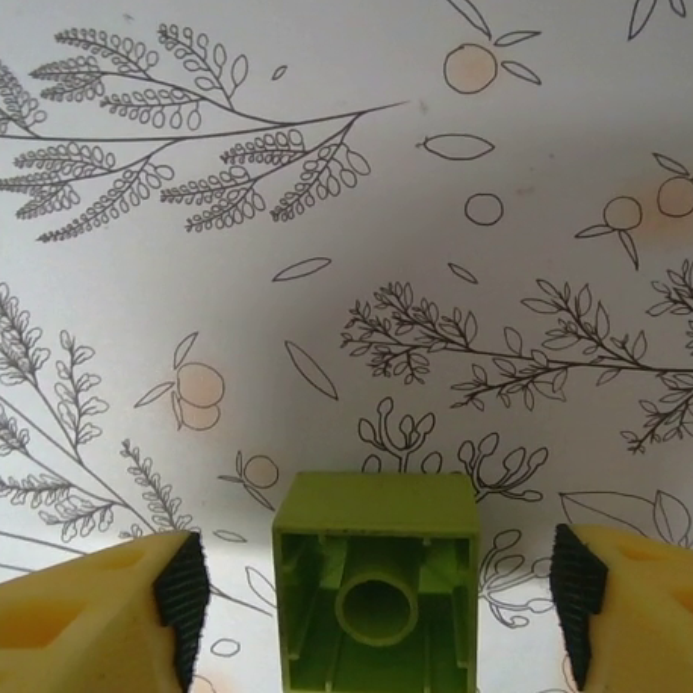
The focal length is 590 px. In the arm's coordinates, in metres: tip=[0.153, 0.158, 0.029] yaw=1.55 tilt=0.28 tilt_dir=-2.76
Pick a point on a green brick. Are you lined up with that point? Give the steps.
Green brick: pixel (376, 550)
Going straight down, the gripper lands at: (379, 554)
Error right in the image: about -0.001 m
Error up in the image: about -0.002 m
Image right, in the arm's axes = (cos(yaw), sin(yaw)) = (cos(1.55), sin(1.55)) = (0.021, 1.000)
Image up, in the arm's axes = (-sin(yaw), cos(yaw)) = (-1.000, 0.021)
Move = error right * image right + error up * image up = -0.001 * (0.021, 1.000) + (-0.002) * (-1.000, 0.021) = (0.002, -0.001) m
Target = tip + move = (0.153, 0.158) + (0.002, -0.001) = (0.155, 0.157) m
Distance to move = sqrt(0.002^2 + (-0.001)^2) = 0.002 m
Lined up (within 0.02 m)? 0.002 < 0.02, so yes
